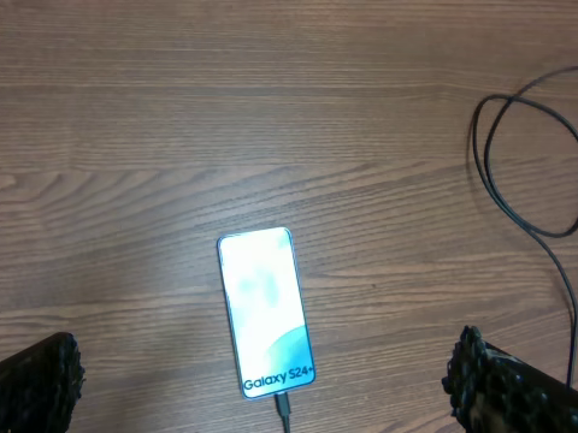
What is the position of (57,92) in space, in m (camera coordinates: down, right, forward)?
(-0.122, -0.226, 0.370)

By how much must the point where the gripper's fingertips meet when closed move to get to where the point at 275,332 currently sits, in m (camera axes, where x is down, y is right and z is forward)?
(0.080, -0.009, 0.288)

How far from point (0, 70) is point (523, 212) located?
0.61 m

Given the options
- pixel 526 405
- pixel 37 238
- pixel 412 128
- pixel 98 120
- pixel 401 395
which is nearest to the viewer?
pixel 526 405

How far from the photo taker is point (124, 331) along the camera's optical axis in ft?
1.15

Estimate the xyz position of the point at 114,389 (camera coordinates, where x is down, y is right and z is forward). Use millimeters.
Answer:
(154, -156, 341)

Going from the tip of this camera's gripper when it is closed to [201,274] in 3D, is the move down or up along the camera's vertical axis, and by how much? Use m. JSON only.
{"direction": "down", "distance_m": 0.023}

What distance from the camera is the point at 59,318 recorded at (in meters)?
0.34

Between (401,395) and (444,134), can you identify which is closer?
(401,395)

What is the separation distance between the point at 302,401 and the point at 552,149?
0.47 meters

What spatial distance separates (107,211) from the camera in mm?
365

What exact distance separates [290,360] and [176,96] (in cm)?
29.3

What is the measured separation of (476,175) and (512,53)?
0.20 meters

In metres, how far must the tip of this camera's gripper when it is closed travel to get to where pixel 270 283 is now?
0.30

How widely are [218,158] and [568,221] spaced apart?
0.47 metres

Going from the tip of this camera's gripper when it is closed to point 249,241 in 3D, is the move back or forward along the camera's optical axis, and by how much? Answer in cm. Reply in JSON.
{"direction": "forward", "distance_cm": 29.7}

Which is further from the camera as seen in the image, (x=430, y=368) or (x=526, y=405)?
(x=430, y=368)

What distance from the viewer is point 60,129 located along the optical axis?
1.197 feet

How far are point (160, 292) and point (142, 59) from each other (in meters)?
0.24

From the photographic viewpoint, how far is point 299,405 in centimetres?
38.7

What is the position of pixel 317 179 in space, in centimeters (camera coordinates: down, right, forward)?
(-4.1, 3.1, 43.6)

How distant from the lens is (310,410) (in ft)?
1.28

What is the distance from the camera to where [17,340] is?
1.063ft

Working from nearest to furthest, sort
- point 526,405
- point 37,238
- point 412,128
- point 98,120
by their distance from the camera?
point 526,405
point 37,238
point 98,120
point 412,128

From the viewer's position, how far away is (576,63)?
1.967 feet

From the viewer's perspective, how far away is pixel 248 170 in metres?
0.41
